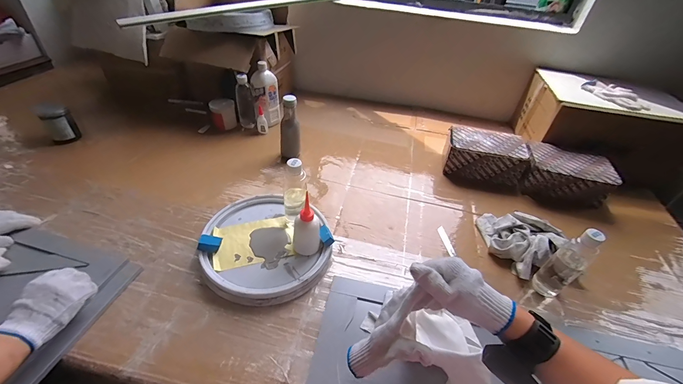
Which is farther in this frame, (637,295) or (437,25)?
(437,25)

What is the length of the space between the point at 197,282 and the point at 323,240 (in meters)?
0.284

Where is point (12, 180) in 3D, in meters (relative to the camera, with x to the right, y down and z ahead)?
(-0.931, -0.031, 0.873)

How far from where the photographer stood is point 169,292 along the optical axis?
2.096 feet

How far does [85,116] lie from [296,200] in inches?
63.25

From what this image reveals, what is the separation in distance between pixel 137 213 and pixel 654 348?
120.5 cm

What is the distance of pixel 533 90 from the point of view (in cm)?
119.4

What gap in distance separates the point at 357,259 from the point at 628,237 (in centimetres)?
79.2

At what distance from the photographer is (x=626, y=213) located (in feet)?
3.136

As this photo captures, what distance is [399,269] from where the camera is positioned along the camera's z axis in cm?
73.2

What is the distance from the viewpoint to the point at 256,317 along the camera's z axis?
0.615m

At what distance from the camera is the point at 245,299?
630mm

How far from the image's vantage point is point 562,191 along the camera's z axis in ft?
3.168

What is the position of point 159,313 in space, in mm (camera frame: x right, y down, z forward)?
(-358, 238, 605)

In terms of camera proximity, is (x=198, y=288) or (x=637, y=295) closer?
(x=198, y=288)

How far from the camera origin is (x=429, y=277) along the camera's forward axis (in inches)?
15.38

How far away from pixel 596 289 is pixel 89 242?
3.930 feet

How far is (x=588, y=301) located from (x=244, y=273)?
0.775 meters

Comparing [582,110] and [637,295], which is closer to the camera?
[637,295]

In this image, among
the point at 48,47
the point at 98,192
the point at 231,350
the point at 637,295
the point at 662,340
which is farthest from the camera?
the point at 48,47

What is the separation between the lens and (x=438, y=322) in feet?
1.830

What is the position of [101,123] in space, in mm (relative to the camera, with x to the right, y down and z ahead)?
(-1319, -374, 1692)

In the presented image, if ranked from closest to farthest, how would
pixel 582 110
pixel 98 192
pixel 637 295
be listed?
pixel 637 295
pixel 98 192
pixel 582 110
